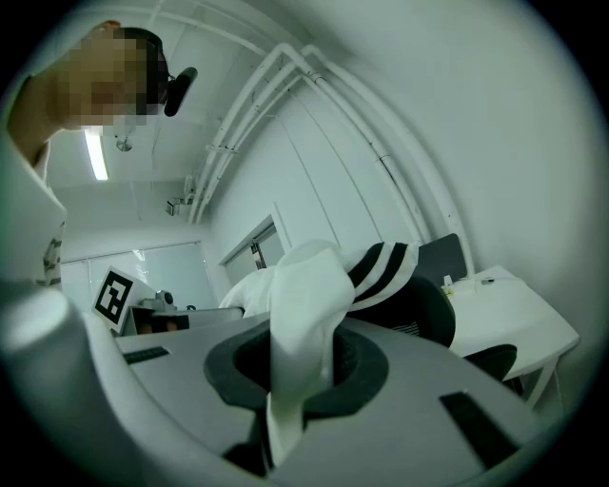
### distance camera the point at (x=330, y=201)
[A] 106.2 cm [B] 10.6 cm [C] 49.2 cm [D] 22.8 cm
A

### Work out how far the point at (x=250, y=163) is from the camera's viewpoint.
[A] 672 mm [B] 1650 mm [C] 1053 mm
B

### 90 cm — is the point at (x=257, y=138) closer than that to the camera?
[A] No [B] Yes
A

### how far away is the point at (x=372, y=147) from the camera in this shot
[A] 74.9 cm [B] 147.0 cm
A

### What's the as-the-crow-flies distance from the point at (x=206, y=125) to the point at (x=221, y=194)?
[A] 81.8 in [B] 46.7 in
B

